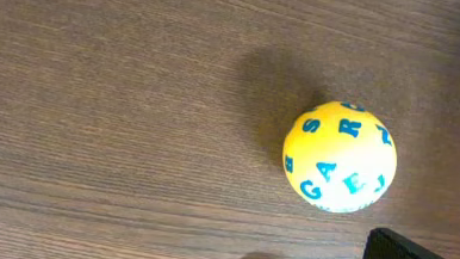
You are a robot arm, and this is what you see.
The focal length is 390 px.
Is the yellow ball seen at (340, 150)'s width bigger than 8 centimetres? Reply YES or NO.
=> NO
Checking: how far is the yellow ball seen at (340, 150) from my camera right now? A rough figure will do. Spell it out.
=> twenty-one centimetres
